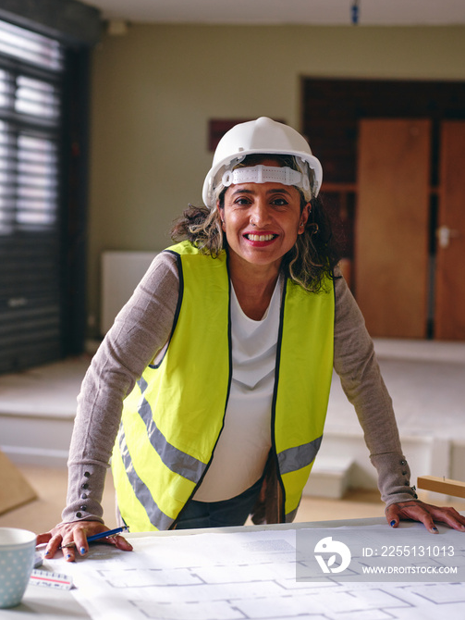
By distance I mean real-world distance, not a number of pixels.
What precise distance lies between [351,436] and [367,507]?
0.41 m

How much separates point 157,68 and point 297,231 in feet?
16.3

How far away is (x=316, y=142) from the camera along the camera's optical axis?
789cm

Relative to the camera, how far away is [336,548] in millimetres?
1261

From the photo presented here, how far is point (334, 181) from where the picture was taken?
781 cm

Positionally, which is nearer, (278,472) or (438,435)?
(278,472)

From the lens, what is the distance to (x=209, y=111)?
6191 mm

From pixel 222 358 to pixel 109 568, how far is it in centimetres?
53

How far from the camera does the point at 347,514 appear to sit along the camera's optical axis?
3.44 meters

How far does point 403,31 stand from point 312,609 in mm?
5776

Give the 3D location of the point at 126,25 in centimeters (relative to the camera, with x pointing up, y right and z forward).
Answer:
(227, -85, 622)

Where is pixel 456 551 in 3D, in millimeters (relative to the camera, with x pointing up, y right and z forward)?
(-399, 370, 1286)

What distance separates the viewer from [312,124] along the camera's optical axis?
7.87 metres

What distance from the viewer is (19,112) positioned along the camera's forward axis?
17.7ft

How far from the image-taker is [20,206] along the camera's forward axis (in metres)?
5.51

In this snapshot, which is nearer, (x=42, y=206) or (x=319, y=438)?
(x=319, y=438)

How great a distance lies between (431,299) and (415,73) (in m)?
2.25

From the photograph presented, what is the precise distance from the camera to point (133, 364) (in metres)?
1.46

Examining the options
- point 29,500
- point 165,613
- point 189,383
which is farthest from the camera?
point 29,500

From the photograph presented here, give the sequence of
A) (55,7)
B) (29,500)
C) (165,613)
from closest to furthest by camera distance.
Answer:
(165,613), (29,500), (55,7)

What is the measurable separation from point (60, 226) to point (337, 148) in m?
3.10

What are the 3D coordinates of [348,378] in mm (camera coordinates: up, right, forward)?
(-143, 242, 1630)

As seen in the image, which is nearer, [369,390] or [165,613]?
[165,613]
